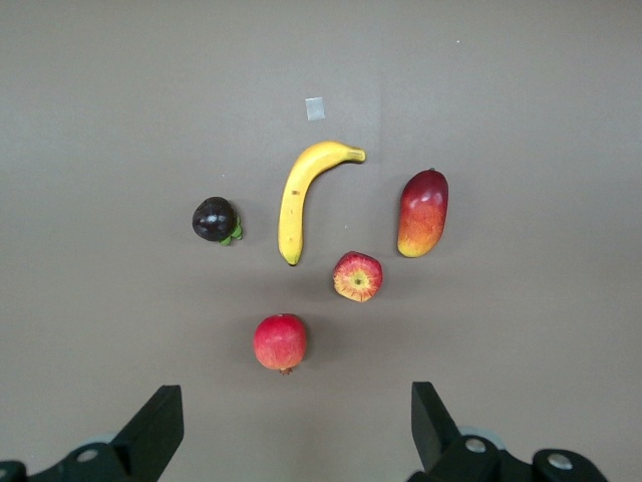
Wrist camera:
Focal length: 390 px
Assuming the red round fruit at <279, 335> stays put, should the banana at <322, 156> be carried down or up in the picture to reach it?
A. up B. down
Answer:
B
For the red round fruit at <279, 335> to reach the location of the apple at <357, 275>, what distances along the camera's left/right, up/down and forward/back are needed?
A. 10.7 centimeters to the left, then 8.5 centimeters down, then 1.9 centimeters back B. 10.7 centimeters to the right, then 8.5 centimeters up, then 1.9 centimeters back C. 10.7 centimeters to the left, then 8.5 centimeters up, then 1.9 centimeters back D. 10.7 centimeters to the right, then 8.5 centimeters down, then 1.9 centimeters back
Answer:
B
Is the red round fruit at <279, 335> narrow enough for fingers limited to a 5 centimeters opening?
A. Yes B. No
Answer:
B
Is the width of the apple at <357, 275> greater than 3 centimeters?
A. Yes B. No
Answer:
A
